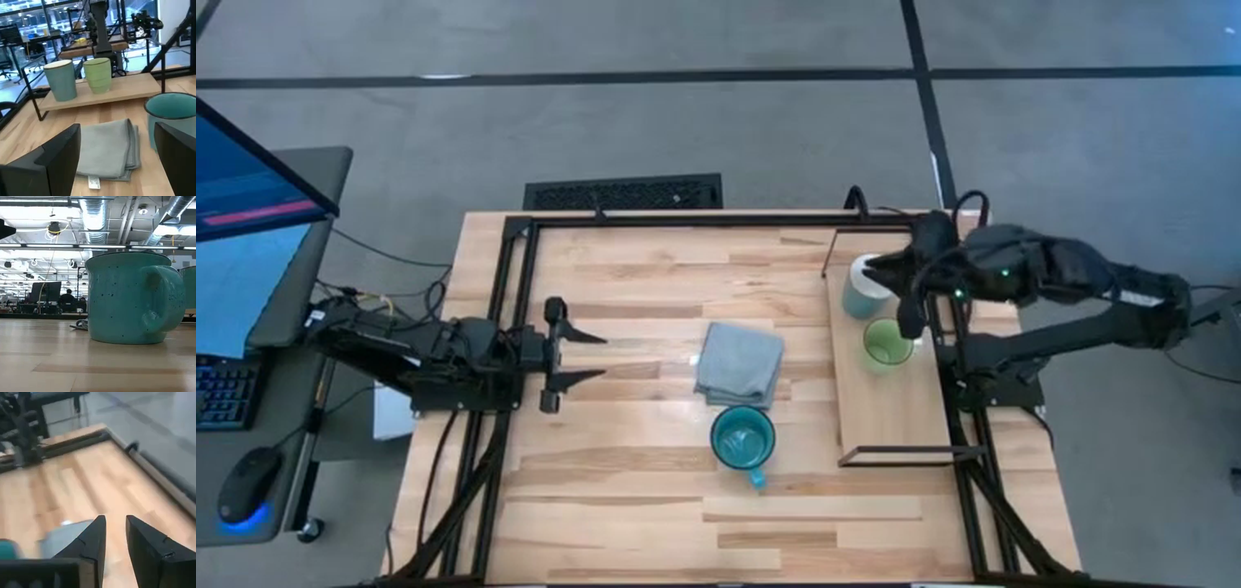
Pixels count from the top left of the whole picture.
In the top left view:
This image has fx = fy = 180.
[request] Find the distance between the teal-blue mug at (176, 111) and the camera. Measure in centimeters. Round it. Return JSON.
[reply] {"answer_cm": 38}
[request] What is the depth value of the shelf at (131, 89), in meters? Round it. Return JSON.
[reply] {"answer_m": 0.59}
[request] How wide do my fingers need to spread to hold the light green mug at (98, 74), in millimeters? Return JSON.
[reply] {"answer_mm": 83}
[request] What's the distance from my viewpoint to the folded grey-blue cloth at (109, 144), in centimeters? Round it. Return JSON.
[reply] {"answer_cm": 39}
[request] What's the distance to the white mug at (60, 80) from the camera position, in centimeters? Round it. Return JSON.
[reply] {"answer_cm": 55}
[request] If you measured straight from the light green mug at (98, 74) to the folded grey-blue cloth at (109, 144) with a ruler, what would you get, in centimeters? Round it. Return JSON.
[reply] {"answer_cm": 24}
